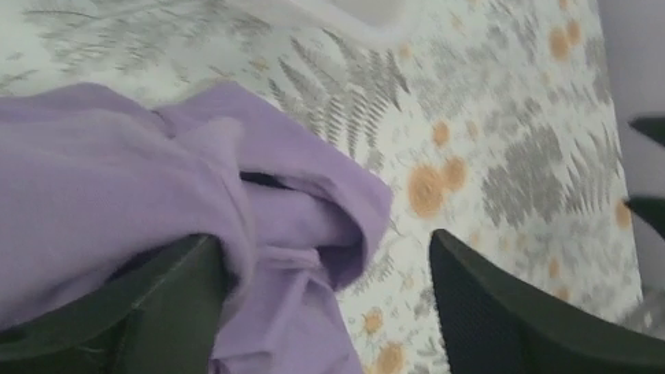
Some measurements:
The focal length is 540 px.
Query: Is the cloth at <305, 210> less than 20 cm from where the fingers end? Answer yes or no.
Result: yes
